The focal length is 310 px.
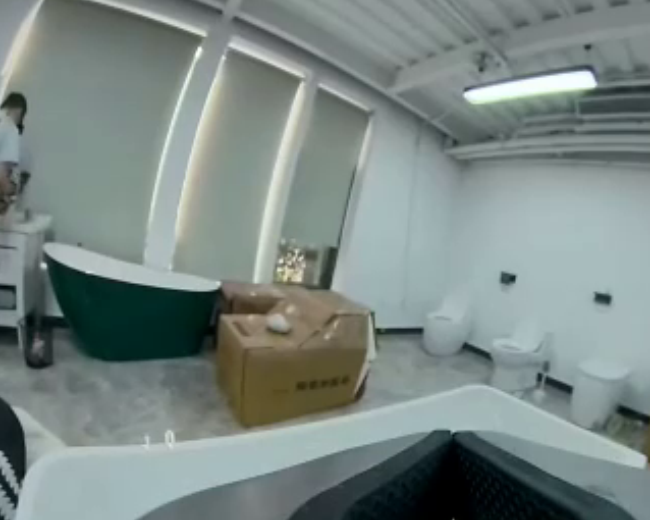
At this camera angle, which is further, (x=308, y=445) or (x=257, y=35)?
(x=257, y=35)

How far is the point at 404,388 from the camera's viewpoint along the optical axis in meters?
2.196

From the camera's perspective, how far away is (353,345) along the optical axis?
1.780 m

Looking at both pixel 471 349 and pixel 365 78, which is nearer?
pixel 365 78

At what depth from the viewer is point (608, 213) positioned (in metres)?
2.035

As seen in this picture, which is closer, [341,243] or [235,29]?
[235,29]

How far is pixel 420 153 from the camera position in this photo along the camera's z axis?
3446mm

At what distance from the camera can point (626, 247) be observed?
6.066 feet

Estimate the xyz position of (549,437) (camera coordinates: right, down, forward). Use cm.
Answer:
(72.4, 62.7, 76.0)

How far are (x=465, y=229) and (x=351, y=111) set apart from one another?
1939mm

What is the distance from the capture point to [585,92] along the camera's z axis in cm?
166.8

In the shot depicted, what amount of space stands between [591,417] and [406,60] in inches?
135.71

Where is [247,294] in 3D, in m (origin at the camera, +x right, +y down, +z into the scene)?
(-0.545, 0.236, 2.252)

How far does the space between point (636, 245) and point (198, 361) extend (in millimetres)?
3699

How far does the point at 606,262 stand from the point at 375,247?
2375mm

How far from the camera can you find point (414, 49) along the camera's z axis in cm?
237.3

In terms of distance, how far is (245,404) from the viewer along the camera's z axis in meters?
1.533
